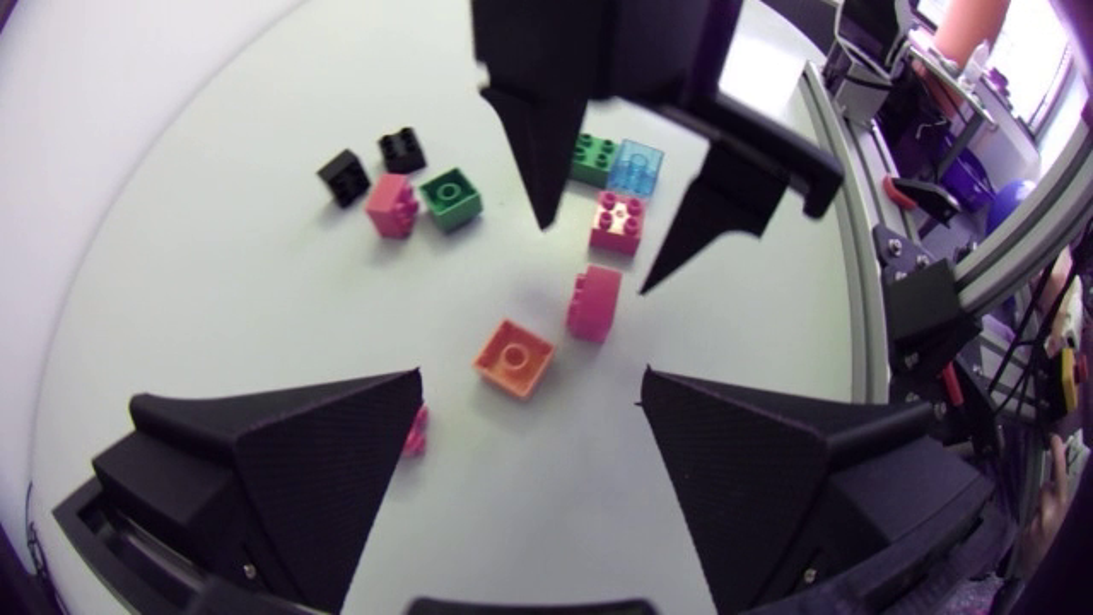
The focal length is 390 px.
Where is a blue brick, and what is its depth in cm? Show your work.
Position in the image: (636, 169)
Edges: (614, 163), (657, 177)
Apparent size = √((657 − 614)² + (177 − 163)²) = 45 px
True size ≈ 3.1 cm
Depth = focal length × true size / apparent size = 390 × 3.1 / 45 = 26.9 cm
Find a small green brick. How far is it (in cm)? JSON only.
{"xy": [453, 199], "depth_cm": 24.2}
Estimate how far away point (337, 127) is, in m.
0.317
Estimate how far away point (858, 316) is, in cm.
20.5
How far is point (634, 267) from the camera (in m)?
0.239
